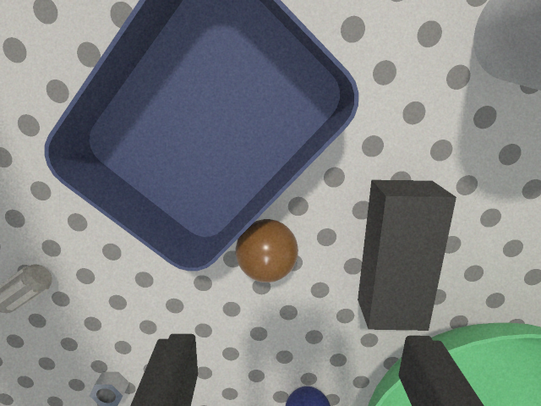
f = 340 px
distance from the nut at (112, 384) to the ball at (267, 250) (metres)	0.198
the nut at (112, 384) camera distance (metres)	0.293
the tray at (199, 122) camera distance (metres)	0.225
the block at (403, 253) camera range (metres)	0.220
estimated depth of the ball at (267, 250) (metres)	0.215
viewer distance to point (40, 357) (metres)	0.301
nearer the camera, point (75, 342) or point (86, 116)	point (86, 116)
